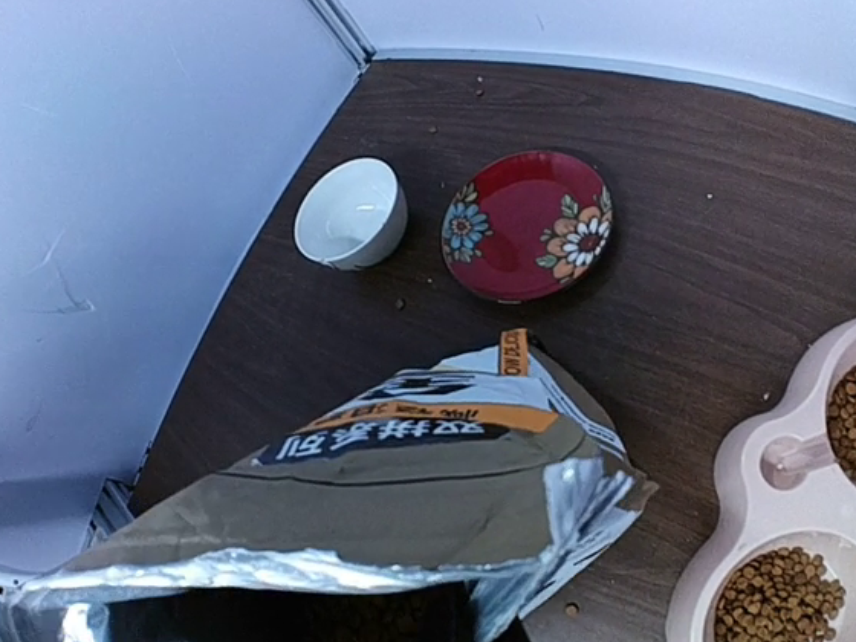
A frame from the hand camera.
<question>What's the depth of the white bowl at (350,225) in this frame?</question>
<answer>521 mm</answer>
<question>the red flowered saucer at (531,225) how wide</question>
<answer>154 mm</answer>
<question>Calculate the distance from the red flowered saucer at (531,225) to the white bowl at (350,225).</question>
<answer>188 mm</answer>
